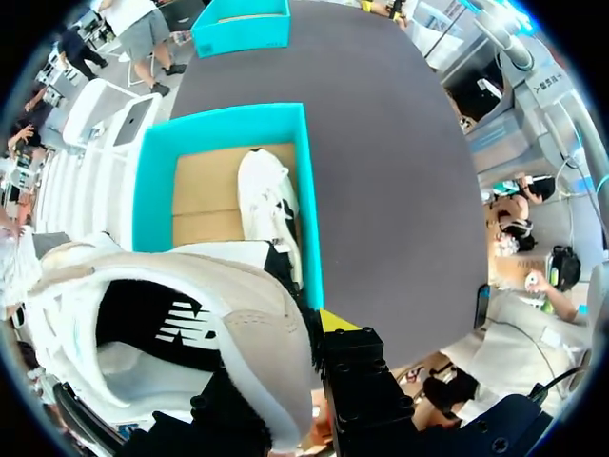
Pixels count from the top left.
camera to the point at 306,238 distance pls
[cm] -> 32
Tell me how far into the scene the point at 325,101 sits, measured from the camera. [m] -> 0.44
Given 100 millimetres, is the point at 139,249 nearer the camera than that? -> No
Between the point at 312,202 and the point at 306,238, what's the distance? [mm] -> 70
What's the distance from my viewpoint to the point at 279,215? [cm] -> 31
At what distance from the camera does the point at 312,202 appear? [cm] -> 28
